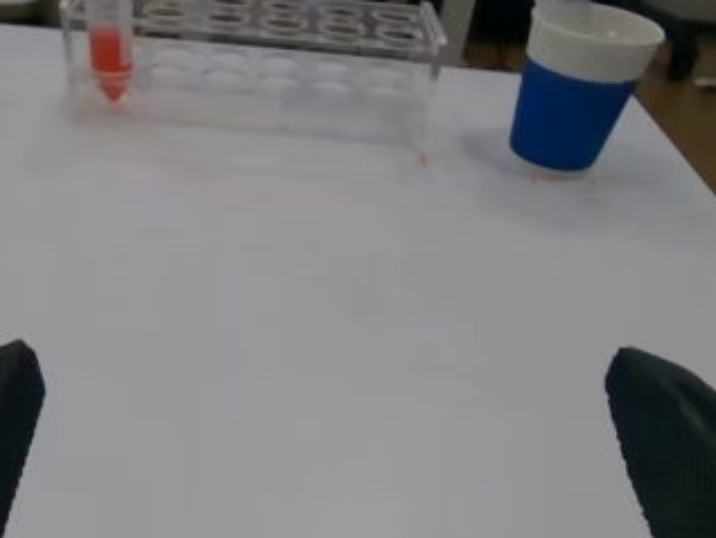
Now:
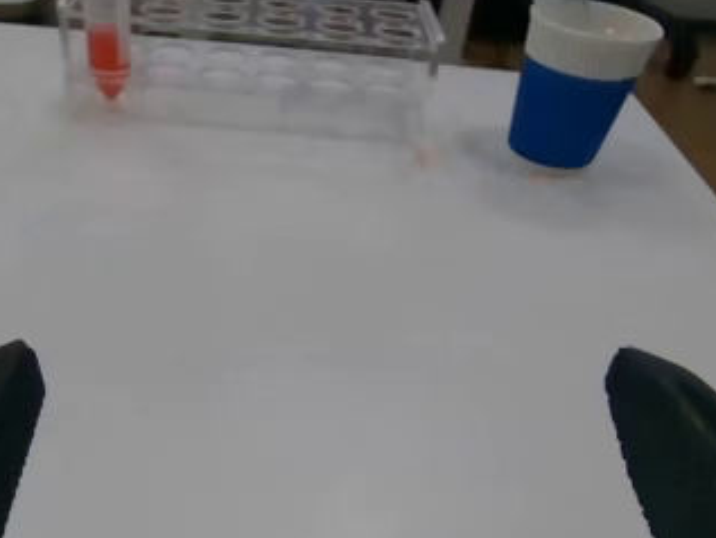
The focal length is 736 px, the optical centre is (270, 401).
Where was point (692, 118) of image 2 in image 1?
[692, 120]
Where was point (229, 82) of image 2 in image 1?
[231, 84]
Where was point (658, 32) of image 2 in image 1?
[659, 35]
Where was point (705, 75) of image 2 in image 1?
[706, 77]
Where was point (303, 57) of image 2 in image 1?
[305, 59]
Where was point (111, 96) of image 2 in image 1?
[114, 97]
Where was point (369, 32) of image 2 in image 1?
[371, 34]
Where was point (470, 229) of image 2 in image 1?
[472, 231]
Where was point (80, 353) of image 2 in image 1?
[82, 354]
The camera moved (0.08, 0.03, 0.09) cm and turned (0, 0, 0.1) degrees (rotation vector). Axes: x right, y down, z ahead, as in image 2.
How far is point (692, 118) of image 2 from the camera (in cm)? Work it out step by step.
In image 1: (692, 120)
Lens distortion: small
With the camera's turn undone = (692, 120) rotated by (0, 0, -0.1) degrees = (692, 119)
Parallax in y = 119 - 118 = 1 px, too small to triangulate
Depth: about 248.5 cm
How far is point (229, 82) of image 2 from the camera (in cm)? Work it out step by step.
In image 1: (231, 84)
Lens distortion: small
With the camera's turn undone = (231, 84) rotated by (0, 0, -0.1) degrees = (230, 84)
Parallax in y = 84 - 82 = 2 px, too small to triangulate
Depth: about 49.6 cm
